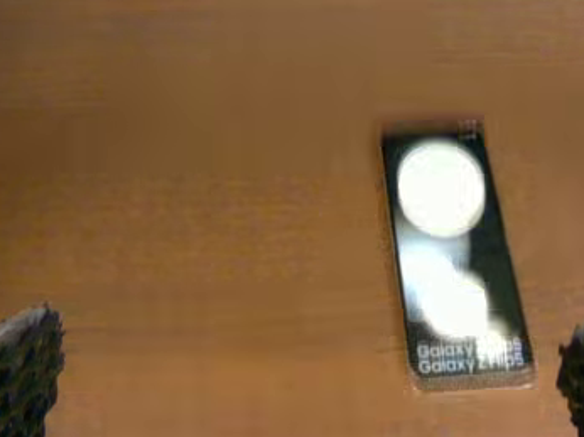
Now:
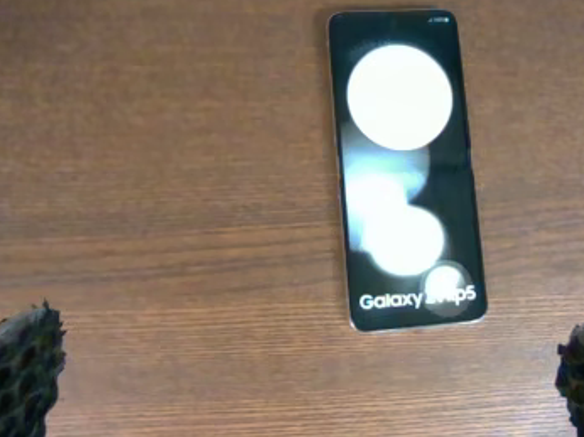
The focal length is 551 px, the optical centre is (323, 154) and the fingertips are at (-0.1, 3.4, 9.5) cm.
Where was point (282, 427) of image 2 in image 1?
out of view
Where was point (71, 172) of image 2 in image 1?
[180, 263]
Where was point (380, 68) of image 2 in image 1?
[424, 167]
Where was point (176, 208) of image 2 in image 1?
[261, 288]
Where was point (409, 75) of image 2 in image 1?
[448, 169]
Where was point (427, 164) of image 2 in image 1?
[469, 243]
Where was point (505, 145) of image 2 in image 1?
[536, 229]
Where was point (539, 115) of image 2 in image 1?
[564, 203]
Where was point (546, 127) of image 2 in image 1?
[571, 213]
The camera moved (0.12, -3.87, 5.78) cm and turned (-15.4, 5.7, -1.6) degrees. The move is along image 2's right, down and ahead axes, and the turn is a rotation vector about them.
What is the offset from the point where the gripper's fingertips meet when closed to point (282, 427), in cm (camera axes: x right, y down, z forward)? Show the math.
Same point in image 1: out of view, so can't triangulate
Depth by eye ≈ 26.2 cm
Right of the camera = (x − centre x) × depth / focal length = (282 − 323) × 26.2 / 551 = -1.9 cm
Down from the camera = (y − centre y) × depth / focal length = (427 − 154) × 26.2 / 551 = 13.0 cm
Offset = (right, down, depth) − fingertips = (-1.9, 13.0, 26.2) − (-0.1, 3.4, 9.5) = (-1.8, 9.6, 16.7) cm
Between the fingers? no
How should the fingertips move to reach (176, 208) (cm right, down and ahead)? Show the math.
Same point in image 1: (261, 288)
Lens distortion: small
Corrected for the turn = (261, 288) rotated by (15.4, -5.7, 1.6) degrees = (205, 136)
Shift in y = 136 − 208 = -72 px
Pixels from centre = 136 − 154 = -18 px
Depth = (focal length × move down − pixels from centre × move ahead) / shift = (551 × (-3.87) − (-18) × 5.78) / (-72) = (-2132.37 − (-104.04)) / (-72) = -2028.33 / (-72) = 28.2 cm
Right of the camera = (x − centre x) × depth / focal length = (176 − 323) × 28.2 / 551 = -7.5 cm
Down from the camera = (y − centre y) × depth / focal length = (208 − 154) × 28.2 / 551 = 2.8 cm
Offset = (right, down, depth) − fingertips = (-7.5, 2.8, 28.2) − (-0.1, 3.4, 9.5) = (-7.4, -0.6, 18.7) cm
Between the fingers? no
